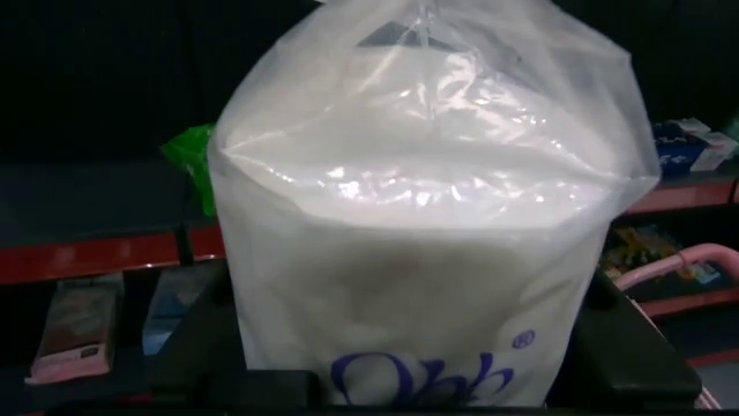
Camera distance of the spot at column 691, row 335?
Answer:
Depth: 40.4 inches.
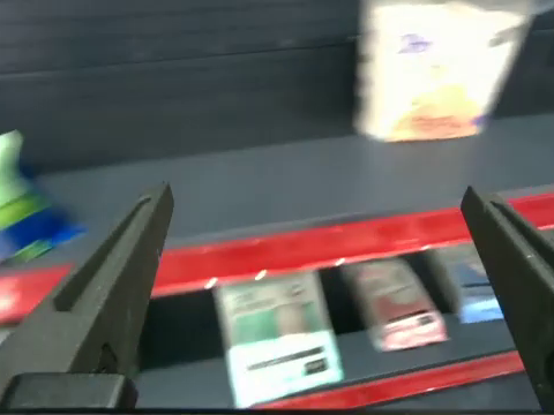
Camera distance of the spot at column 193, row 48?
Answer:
Depth: 20.7 inches.
